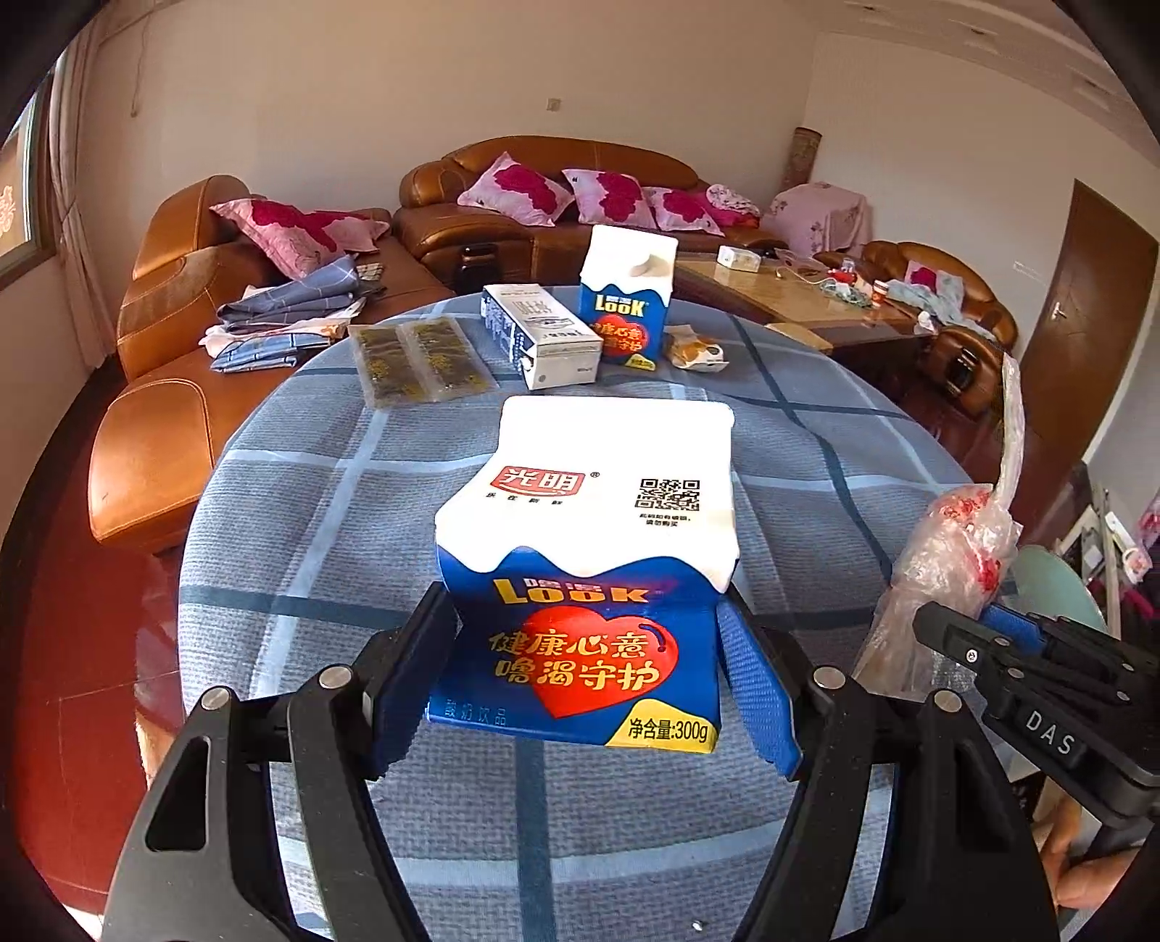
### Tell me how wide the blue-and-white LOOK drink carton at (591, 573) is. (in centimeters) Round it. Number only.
7

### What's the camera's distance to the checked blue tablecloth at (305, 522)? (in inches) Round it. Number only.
8

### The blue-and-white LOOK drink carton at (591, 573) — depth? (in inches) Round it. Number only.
4

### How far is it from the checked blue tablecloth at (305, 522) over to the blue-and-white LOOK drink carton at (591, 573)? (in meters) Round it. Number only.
0.17

